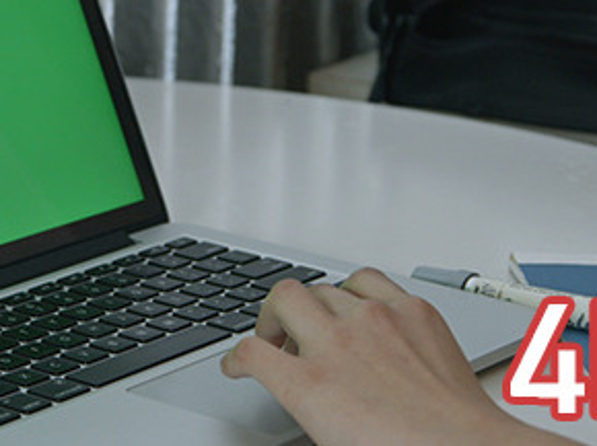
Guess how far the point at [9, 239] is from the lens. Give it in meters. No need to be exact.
1.09 m
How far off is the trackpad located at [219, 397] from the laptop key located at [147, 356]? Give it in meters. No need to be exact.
0.05 m
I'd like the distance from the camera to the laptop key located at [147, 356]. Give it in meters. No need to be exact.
0.97 m
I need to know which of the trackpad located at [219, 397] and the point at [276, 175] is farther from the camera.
the point at [276, 175]
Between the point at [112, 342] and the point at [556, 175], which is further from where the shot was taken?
the point at [556, 175]
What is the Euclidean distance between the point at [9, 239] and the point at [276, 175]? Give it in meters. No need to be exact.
0.25 m
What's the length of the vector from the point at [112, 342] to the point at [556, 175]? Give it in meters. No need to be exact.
0.39 m
